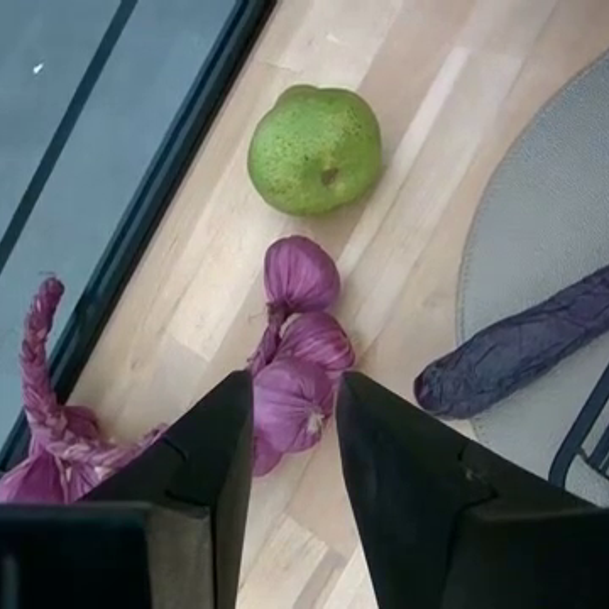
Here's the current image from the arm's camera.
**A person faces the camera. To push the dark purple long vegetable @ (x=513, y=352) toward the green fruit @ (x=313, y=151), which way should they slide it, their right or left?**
right

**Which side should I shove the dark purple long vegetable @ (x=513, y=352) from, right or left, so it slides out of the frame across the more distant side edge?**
right

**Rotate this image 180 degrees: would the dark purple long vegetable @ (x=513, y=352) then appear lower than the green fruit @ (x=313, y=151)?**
no

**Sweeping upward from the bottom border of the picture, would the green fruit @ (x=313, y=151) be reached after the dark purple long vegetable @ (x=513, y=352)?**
yes

